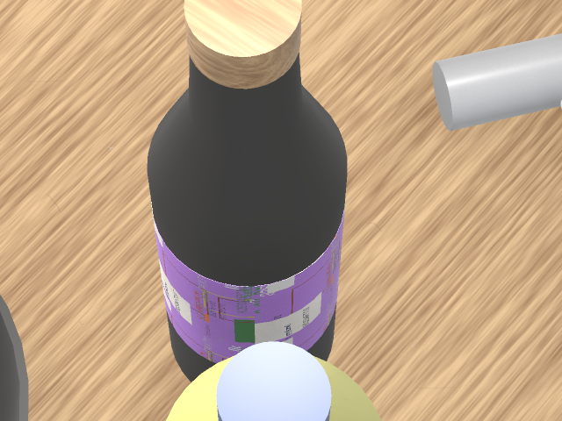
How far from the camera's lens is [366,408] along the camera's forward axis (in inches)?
21.46

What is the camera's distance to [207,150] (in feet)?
1.740

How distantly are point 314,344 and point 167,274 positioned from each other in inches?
2.70

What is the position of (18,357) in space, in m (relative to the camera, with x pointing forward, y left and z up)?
(0.640, 0.088, -0.049)

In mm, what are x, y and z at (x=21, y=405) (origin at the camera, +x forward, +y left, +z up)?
(633, 86, -65)

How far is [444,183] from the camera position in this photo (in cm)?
71.9

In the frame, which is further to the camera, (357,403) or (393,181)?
(393,181)

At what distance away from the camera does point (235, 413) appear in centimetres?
49.4

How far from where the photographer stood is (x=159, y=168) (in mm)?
557

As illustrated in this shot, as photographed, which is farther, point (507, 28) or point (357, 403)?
point (507, 28)

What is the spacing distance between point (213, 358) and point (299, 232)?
0.102 m

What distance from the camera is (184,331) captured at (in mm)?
638

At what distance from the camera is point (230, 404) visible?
49.5cm

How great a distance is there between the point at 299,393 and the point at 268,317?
0.109 m

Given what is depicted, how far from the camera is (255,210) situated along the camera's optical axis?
0.543 meters

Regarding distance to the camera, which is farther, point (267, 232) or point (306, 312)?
point (306, 312)

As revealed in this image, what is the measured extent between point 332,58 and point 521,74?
0.077 m
